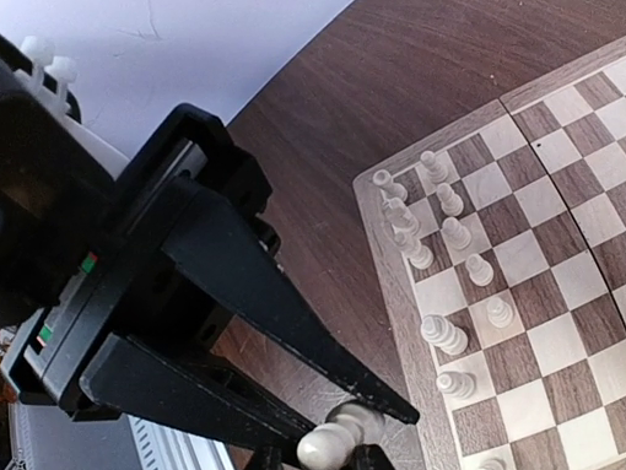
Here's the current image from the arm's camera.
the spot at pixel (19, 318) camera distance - 6.0 centimetres.
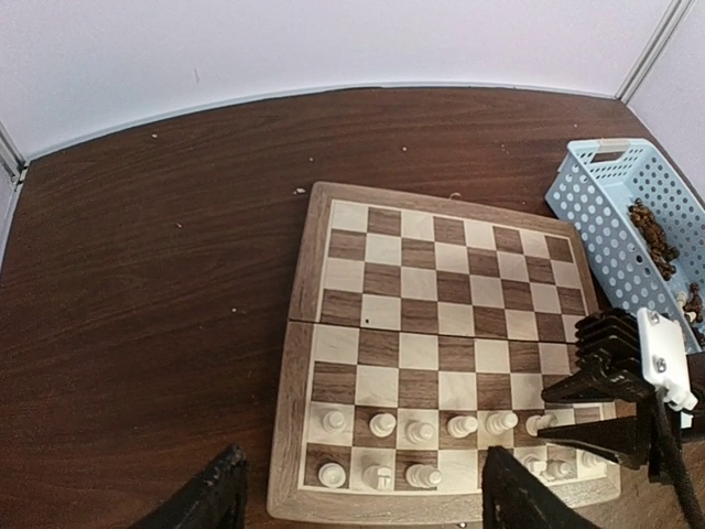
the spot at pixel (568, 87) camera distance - 61.8 centimetres.
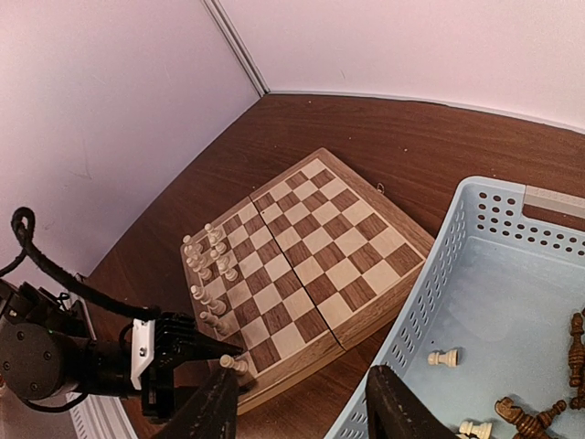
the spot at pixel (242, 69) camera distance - 81.4 centimetres.
